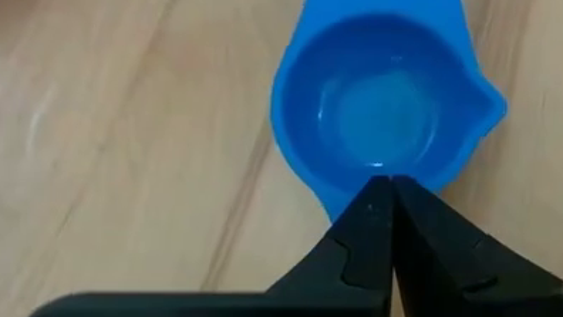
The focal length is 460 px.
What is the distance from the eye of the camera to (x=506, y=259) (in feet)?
0.208

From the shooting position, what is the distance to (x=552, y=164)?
126 millimetres

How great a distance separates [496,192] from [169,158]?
0.333 feet

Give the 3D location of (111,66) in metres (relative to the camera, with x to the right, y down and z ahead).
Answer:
(-0.057, -0.032, 0.163)

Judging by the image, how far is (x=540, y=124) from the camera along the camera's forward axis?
5.05 inches

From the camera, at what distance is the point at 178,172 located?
15.2cm

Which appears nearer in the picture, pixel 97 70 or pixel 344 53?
pixel 344 53

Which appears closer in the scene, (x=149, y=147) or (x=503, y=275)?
(x=503, y=275)

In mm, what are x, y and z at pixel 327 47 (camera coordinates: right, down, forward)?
(13, -31, 128)

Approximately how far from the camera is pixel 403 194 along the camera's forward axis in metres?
0.092

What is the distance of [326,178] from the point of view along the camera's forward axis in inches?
4.89

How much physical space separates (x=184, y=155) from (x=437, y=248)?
0.330 ft

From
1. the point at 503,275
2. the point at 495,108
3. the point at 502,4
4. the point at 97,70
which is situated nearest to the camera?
the point at 503,275

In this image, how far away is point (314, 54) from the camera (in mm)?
128

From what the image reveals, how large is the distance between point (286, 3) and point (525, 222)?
4.02 inches

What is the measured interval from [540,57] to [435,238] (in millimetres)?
93

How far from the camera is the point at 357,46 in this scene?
129 mm

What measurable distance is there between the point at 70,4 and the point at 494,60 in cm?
14.7

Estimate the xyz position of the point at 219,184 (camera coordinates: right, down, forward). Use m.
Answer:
(-0.018, 0.008, 0.148)

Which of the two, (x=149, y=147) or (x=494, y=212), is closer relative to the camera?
(x=494, y=212)

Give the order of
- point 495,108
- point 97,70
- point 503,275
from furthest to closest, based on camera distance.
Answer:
point 97,70
point 495,108
point 503,275

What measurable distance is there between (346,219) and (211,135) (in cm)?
8.0

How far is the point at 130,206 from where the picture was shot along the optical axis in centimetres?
15.4
